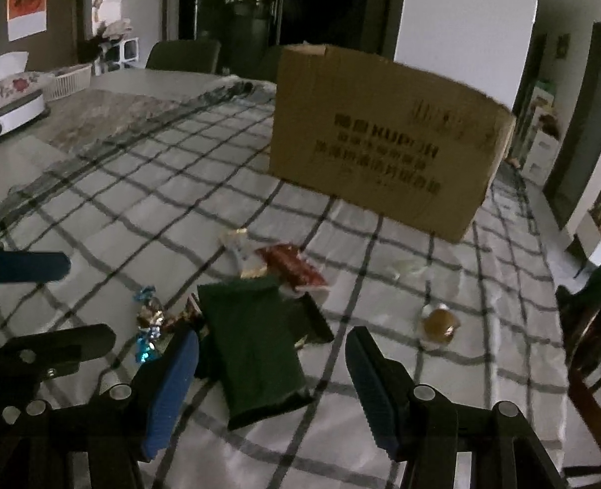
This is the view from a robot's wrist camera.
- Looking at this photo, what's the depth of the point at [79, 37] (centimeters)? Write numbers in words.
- one hundred fifty-two centimetres
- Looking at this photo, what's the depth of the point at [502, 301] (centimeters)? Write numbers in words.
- twenty-five centimetres
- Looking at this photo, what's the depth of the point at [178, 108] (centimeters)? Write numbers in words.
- fifty-three centimetres
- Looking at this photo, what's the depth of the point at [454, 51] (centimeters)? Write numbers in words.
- one hundred four centimetres
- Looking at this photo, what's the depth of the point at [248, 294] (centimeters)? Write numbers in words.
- nineteen centimetres
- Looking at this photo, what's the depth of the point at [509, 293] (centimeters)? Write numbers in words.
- twenty-six centimetres
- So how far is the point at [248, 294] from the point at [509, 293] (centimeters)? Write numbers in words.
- twenty-five centimetres
